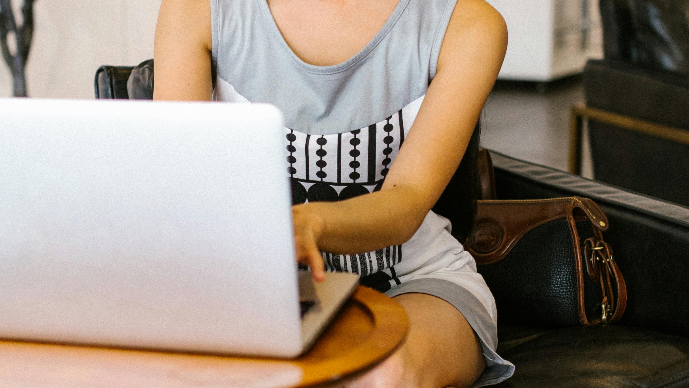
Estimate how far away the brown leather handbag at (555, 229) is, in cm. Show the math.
Opposite edges: (481, 148), (619, 318)
Physical span: about 31.1 cm
Span in the image = sqrt((619 - 481)^2 + (318 - 148)^2) = 219 px
Focal length: about 1380 px
Distance from the camera = focal length * physical span / span in the image = 1380 * 31.1 / 219 = 196.0 cm
